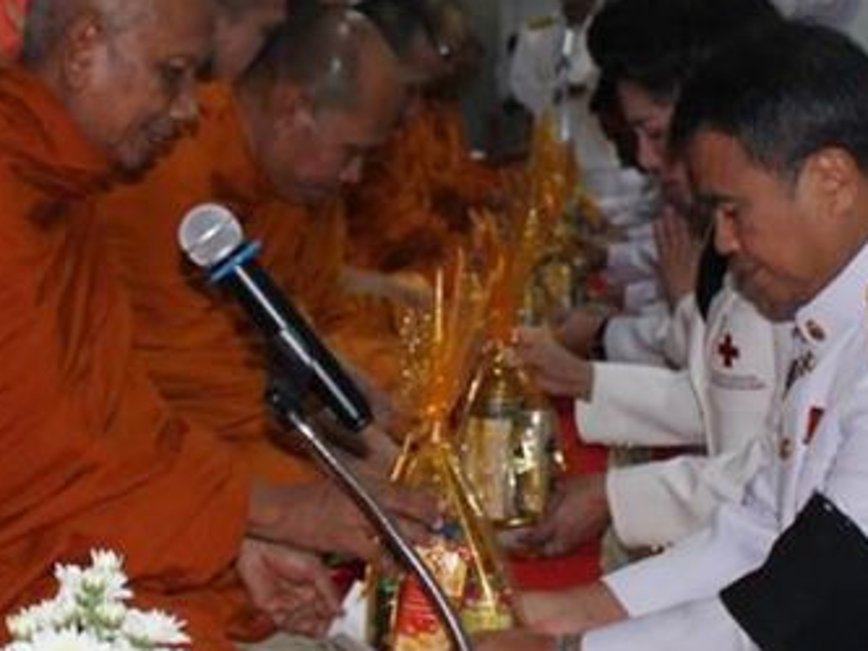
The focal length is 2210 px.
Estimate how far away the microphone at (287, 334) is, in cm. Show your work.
Edges: (188, 210), (363, 431)
Actual size parallel to the image plane: about 23.8 cm
Apparent size = sqrt((363 - 188)^2 + (431 - 210)^2) = 282 px
Depth = focal length * actual size / apparent size = 2210 * 23.8 / 282 = 186.5 cm
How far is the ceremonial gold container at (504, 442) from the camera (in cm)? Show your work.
Edges: (493, 357), (531, 524)
Actual size parallel to the image plane: about 20.4 cm
Apparent size = sqrt((531 - 493)^2 + (524 - 357)^2) = 171 px
Depth = focal length * actual size / apparent size = 2210 * 20.4 / 171 = 263.6 cm
